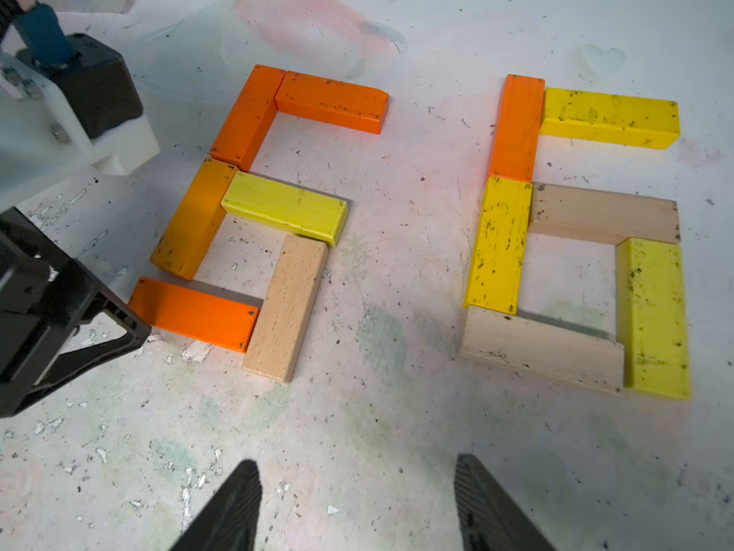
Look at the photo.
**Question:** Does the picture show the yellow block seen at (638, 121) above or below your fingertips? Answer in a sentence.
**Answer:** In the picture, the yellow block seen at (638, 121) is above the fingertips.

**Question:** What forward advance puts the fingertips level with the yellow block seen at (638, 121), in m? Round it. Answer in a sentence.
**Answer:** To be level with the yellow block seen at (638, 121), the gripper must still advance 0.20 metres.

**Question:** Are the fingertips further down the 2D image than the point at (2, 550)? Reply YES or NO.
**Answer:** NO.

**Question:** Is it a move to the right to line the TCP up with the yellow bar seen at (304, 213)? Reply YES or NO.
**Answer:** NO.

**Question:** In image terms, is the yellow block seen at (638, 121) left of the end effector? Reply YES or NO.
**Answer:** NO.

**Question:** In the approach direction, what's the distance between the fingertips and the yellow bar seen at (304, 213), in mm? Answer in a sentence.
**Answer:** The axial distance from the jaws to the yellow bar seen at (304, 213) is 169 millimetres.

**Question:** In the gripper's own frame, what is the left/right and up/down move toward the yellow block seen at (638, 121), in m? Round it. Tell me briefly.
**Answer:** Move 0.20 metres to the right and 0.08 metres up.

